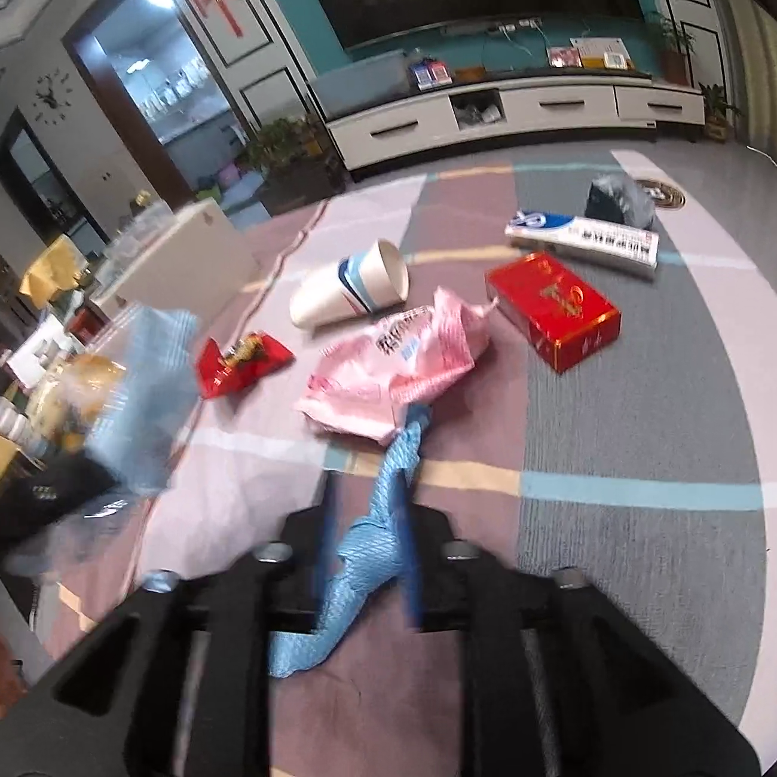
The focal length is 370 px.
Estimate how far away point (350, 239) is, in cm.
40.4
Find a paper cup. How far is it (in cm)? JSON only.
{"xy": [363, 284], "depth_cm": 27.0}
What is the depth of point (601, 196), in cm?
23.7
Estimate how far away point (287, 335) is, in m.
0.329
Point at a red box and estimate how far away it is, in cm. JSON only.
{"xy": [562, 317], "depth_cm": 20.1}
